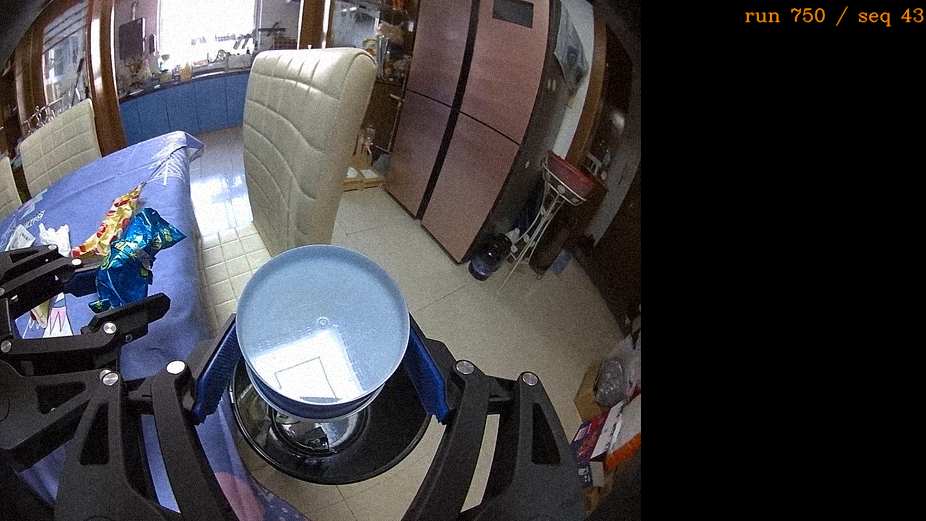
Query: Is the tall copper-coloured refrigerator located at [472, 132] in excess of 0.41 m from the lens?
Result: Yes
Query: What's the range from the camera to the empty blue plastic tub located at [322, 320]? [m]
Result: About 0.10 m
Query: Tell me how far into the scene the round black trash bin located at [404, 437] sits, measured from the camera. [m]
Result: About 0.21 m
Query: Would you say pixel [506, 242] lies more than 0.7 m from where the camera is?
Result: Yes
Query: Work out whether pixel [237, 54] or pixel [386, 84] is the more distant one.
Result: Pixel [237, 54]
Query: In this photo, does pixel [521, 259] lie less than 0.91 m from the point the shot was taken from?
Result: No
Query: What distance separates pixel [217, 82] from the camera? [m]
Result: About 2.18 m
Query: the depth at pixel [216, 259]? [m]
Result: About 0.64 m
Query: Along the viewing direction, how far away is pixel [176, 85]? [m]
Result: About 1.98 m
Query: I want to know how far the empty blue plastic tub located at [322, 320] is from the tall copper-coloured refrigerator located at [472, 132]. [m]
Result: About 1.30 m
